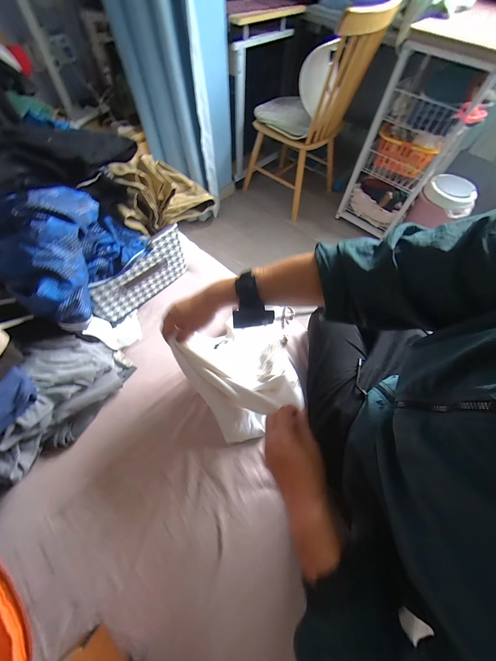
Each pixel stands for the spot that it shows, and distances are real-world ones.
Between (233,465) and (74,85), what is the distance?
1613 millimetres

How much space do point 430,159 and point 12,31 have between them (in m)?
1.810

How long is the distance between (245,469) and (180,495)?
0.462 ft

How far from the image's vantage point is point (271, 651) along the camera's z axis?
16.20 inches

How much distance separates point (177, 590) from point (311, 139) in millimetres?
1693

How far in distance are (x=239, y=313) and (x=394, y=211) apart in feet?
4.566

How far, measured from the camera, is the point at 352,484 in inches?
14.92

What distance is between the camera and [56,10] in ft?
2.892

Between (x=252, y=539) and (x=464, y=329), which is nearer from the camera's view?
(x=464, y=329)

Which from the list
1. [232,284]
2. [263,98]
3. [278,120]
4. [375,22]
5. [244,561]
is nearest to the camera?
[232,284]

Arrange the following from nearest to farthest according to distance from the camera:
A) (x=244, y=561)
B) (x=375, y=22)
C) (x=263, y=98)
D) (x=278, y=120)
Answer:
(x=244, y=561) → (x=375, y=22) → (x=278, y=120) → (x=263, y=98)

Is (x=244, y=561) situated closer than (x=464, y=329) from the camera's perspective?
No

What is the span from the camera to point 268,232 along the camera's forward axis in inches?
55.03

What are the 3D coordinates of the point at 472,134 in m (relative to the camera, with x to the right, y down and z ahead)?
(1.186, -1.043, 1.196)

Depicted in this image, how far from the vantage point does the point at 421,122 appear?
97.1 centimetres

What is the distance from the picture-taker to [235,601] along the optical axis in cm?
42.4

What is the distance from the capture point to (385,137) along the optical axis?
45.13 inches

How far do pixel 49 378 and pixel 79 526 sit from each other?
0.949ft

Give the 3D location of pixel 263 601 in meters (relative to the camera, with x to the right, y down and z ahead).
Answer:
(0.027, 0.478, 0.432)

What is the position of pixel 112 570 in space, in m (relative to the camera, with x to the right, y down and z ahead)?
(-0.244, 0.431, 0.438)

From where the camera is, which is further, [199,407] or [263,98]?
[263,98]

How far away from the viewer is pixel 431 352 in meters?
0.259

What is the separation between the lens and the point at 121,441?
0.535 meters
